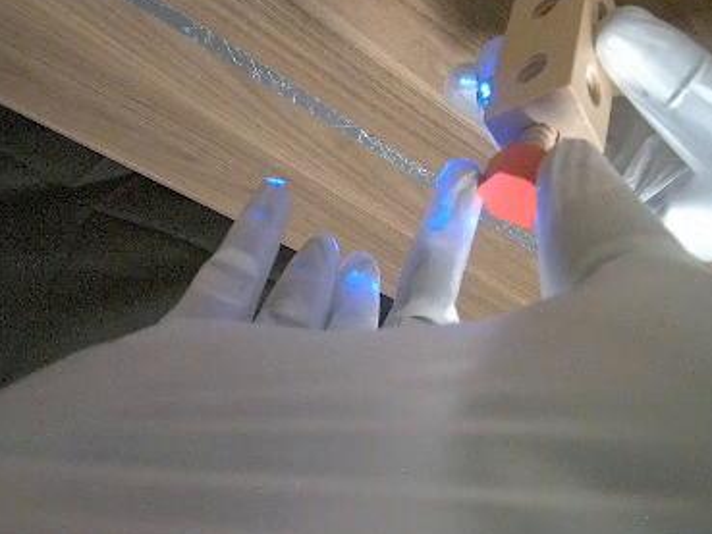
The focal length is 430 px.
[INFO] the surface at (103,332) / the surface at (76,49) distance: 26 centimeters
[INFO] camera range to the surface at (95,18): 36 centimeters
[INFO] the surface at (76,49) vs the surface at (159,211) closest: the surface at (76,49)
